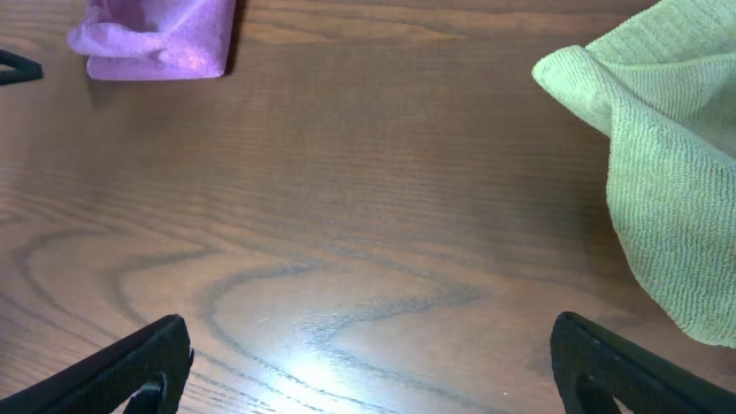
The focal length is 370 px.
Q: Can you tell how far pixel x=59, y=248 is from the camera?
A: Approximately 328 mm.
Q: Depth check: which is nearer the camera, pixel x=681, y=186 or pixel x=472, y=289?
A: Pixel x=681, y=186.
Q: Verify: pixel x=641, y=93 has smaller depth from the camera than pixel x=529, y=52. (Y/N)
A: Y.
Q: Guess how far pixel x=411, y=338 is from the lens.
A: Approximately 234 mm.
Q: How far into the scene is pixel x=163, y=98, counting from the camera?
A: Approximately 335 mm.
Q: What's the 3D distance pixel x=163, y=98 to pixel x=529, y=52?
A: Approximately 306 mm.
